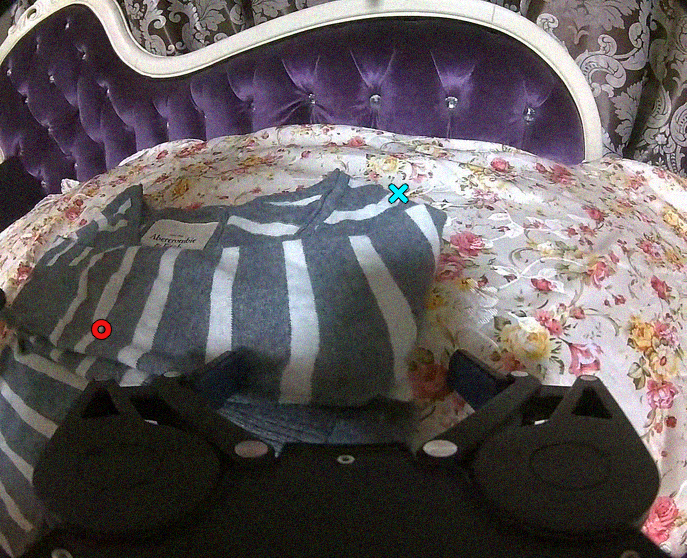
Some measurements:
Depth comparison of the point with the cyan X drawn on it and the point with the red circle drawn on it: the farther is the point with the cyan X drawn on it.
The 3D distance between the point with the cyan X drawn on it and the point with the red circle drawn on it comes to 24.1 cm.
